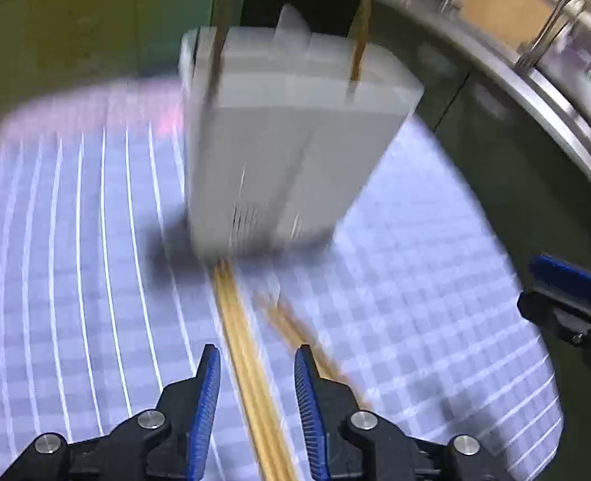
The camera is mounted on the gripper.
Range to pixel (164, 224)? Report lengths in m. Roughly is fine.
0.29
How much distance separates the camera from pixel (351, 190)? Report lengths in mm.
272
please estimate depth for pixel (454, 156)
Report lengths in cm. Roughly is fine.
85
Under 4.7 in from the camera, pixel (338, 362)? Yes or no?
No
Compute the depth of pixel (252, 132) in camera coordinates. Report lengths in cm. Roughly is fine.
18
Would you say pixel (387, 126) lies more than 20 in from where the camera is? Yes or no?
No
